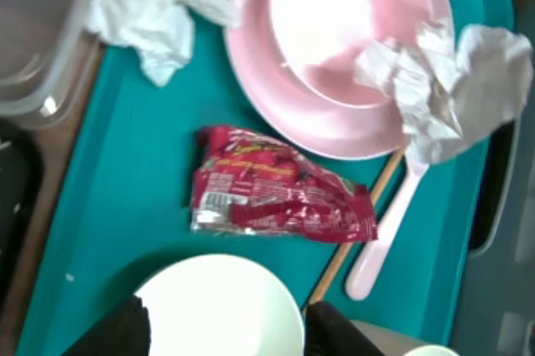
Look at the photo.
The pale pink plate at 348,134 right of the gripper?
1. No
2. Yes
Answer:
2
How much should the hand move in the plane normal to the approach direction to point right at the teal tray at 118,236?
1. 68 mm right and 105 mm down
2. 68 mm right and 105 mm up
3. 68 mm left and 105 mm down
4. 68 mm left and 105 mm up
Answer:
3
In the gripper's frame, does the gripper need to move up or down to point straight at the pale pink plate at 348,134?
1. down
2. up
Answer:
1
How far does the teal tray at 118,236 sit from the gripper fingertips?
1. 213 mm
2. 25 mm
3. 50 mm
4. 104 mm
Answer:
1
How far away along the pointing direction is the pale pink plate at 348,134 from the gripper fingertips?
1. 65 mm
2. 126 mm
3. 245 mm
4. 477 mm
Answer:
3
